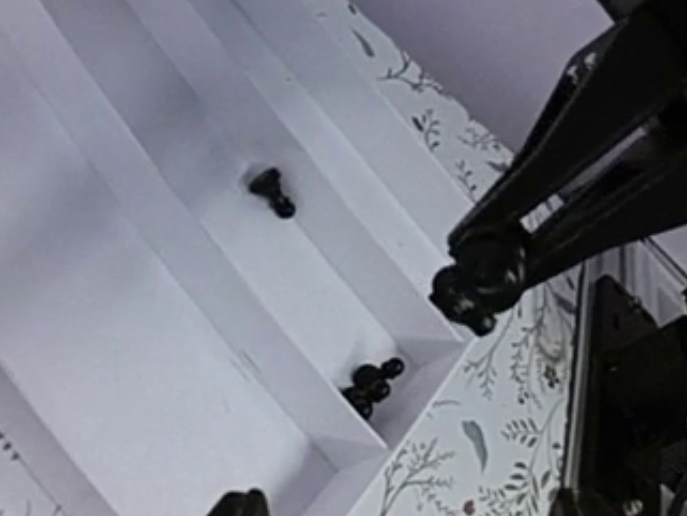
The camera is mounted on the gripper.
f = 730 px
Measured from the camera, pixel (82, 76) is 27.6 cm away.
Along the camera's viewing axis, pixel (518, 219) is 18.0 cm out.
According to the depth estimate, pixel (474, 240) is 17.7 cm from the camera.
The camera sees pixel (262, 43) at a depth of 40.6 cm.
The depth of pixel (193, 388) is 27.3 cm.
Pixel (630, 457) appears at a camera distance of 41.3 cm.
